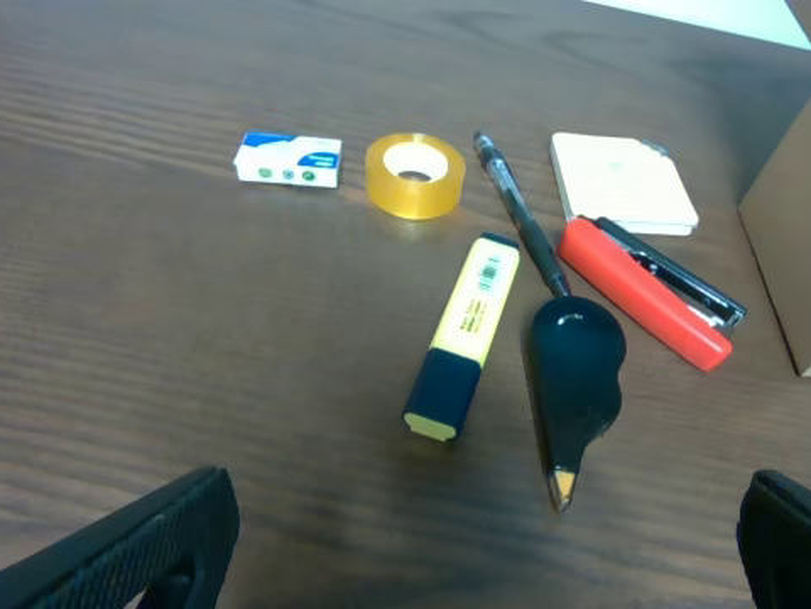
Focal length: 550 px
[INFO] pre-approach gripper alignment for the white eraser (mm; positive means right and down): [-103, -12]
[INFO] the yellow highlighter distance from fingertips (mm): 147
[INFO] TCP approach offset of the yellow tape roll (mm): 242
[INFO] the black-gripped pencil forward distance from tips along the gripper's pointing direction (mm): 138
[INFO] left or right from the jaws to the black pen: right
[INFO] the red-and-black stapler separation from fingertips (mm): 199
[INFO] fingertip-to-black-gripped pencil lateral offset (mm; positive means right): 40
